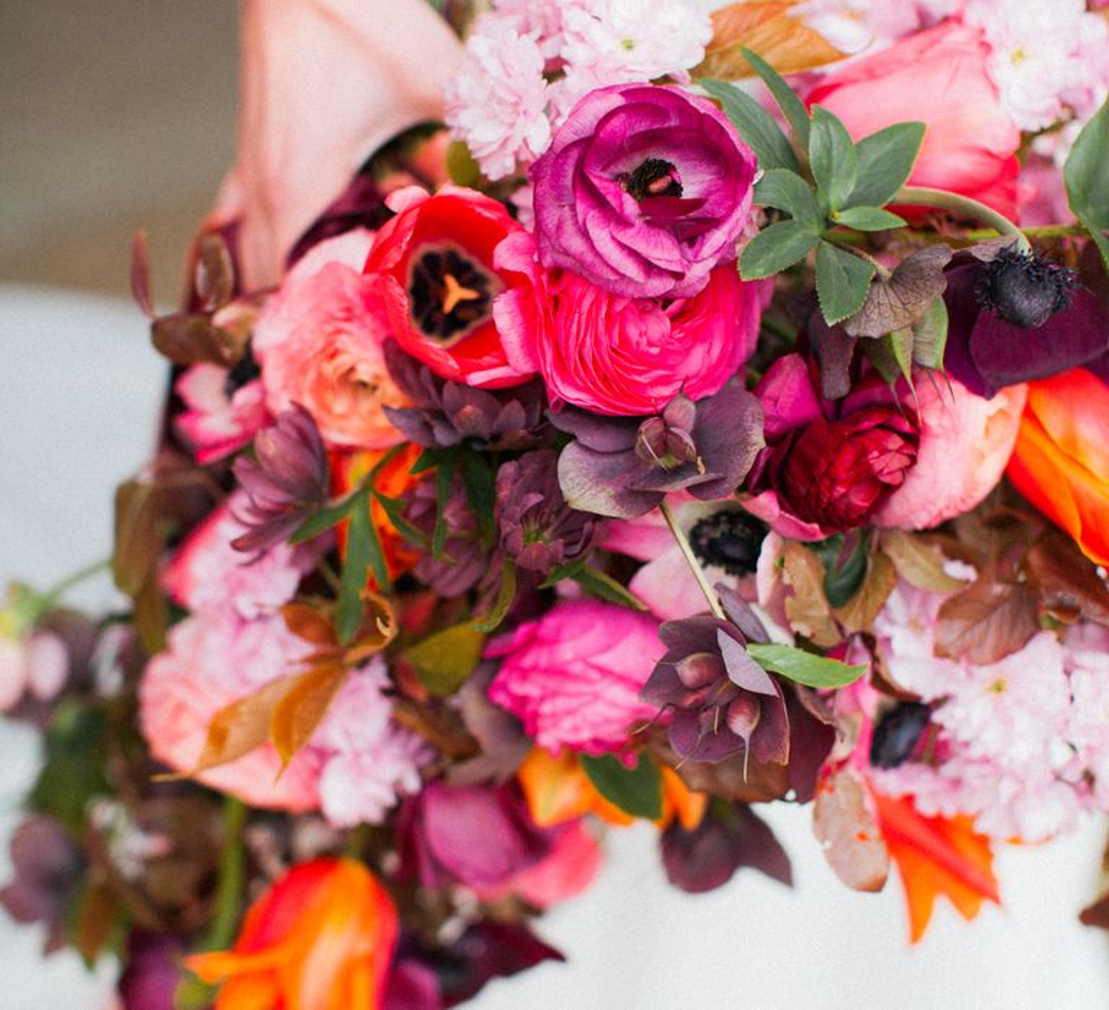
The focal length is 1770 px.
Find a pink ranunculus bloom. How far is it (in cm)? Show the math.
Pixel: (621, 336)
Edge pixels: (497, 319), (751, 351)
Size in the image = √((751 − 497)² + (351 − 319)²) = 256 px
Real size ≈ 6.6 cm
Distance = focal length × real size / size in the image = 1770 × 6.6 / 256 = 45.6 cm
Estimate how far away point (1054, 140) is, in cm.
51.7
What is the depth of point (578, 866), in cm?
64.3
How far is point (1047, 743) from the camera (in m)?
0.515
